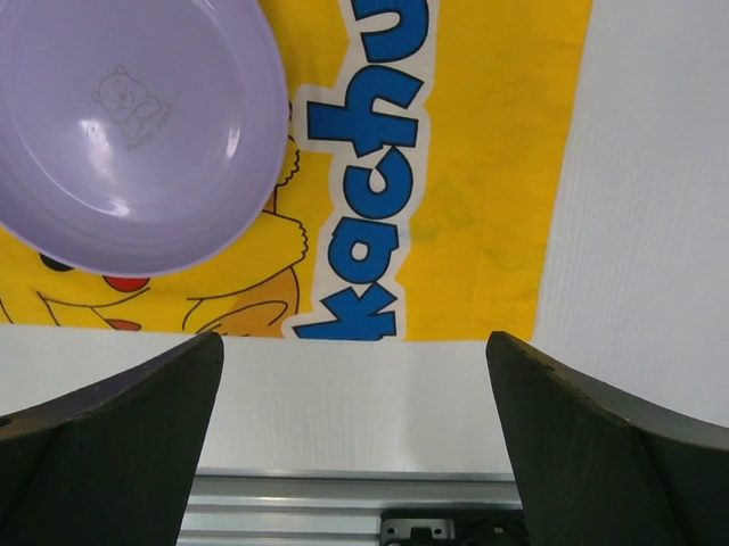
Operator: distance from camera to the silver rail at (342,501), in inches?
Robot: 14.9
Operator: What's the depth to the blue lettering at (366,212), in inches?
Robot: 11.4
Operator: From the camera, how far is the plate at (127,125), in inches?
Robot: 10.5
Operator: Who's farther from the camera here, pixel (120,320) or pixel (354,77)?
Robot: pixel (120,320)
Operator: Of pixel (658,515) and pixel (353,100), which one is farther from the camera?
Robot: pixel (353,100)
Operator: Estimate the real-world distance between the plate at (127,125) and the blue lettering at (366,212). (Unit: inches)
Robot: 6.1
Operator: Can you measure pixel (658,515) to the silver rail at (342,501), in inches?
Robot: 14.0
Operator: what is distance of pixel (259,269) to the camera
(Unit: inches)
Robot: 12.0
